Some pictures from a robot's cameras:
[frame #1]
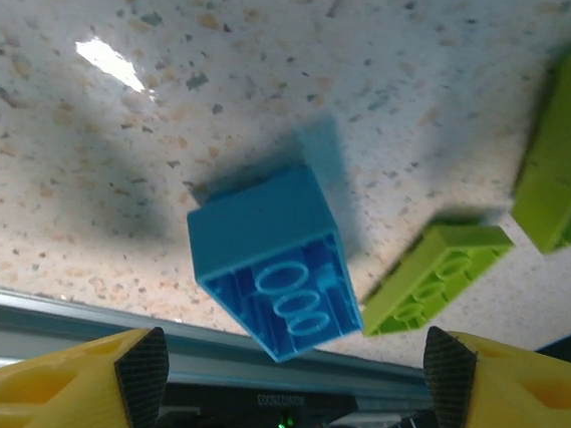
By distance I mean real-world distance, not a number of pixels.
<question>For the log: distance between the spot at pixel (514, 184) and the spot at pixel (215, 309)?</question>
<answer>0.113 metres</answer>
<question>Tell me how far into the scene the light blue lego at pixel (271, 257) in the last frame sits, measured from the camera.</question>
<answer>0.089 metres</answer>
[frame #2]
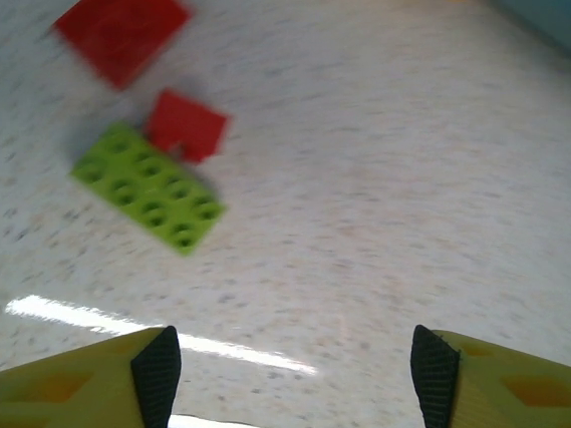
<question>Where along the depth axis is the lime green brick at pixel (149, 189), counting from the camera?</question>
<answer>0.175 metres</answer>
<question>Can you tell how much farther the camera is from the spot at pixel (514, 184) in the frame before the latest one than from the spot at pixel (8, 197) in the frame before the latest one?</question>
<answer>0.048 metres</answer>
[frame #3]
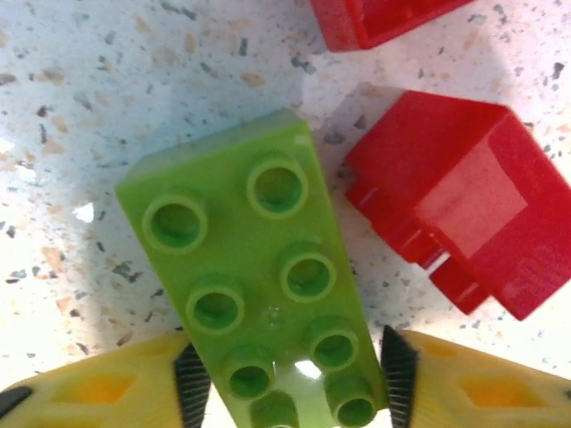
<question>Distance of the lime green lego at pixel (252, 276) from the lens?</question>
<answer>0.069 metres</answer>
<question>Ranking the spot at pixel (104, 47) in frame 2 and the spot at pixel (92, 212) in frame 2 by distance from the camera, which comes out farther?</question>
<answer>the spot at pixel (92, 212) in frame 2</answer>
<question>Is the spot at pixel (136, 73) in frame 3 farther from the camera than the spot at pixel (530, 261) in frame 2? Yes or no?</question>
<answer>no</answer>
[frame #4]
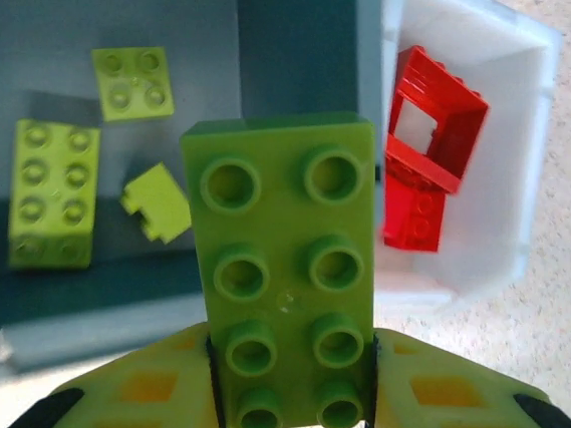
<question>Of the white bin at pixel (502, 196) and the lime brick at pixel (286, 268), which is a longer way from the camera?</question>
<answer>the white bin</answer>
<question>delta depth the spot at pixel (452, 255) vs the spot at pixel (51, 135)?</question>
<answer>0.088 metres</answer>
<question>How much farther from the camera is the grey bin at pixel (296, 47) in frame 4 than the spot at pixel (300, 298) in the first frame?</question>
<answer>0.047 metres</answer>
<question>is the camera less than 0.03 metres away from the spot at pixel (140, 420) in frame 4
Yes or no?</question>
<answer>no</answer>
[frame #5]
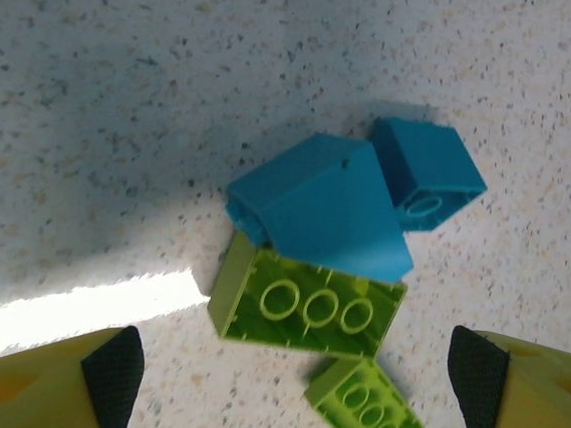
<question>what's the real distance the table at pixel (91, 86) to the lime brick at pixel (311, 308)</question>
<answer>0.096 metres</answer>
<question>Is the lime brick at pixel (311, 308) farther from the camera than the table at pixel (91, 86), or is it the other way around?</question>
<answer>the lime brick</answer>
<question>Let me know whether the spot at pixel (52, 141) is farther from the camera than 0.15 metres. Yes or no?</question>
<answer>no</answer>
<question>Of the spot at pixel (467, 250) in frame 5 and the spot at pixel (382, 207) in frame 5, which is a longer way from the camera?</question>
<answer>the spot at pixel (467, 250) in frame 5</answer>
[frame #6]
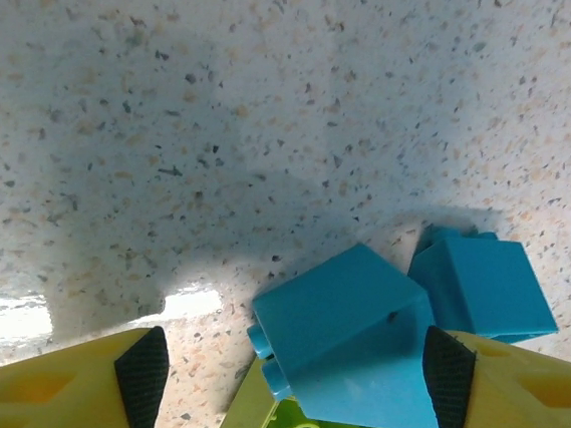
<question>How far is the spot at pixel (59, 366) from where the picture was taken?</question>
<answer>0.071 metres</answer>
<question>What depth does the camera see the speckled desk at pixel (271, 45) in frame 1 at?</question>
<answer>0.072 metres</answer>
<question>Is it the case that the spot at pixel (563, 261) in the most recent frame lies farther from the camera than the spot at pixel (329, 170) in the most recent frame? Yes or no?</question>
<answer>yes</answer>
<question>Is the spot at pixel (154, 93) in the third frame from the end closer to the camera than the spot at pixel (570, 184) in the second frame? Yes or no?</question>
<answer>yes</answer>
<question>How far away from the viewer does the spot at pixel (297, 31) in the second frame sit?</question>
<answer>0.209 metres</answer>
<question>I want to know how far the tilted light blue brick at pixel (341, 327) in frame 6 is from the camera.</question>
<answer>0.093 metres</answer>
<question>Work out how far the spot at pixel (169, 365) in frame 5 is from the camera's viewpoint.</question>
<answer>0.139 metres</answer>
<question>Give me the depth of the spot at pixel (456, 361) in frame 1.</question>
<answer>0.080 metres</answer>
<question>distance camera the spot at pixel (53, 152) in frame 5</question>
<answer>0.107 metres</answer>
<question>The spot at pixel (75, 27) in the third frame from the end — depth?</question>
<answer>0.184 metres</answer>
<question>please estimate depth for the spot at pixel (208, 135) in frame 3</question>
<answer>0.075 metres</answer>
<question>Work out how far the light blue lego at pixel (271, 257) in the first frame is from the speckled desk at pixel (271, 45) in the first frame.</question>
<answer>0.045 metres</answer>
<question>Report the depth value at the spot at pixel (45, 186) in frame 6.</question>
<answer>0.089 metres</answer>
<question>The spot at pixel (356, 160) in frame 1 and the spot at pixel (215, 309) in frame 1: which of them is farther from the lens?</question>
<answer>the spot at pixel (215, 309) in frame 1</answer>
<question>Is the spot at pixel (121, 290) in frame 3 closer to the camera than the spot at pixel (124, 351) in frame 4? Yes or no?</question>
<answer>yes</answer>
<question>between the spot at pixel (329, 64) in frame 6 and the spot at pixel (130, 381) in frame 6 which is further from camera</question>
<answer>the spot at pixel (329, 64) in frame 6</answer>
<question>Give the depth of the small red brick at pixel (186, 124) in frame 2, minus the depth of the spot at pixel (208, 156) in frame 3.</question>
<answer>0.105 metres</answer>
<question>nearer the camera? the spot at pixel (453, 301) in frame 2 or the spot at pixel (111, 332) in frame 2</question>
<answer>the spot at pixel (111, 332) in frame 2</answer>
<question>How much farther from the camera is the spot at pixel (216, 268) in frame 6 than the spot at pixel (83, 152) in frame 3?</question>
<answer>0.033 metres</answer>
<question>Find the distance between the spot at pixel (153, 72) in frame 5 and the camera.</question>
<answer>0.111 metres</answer>
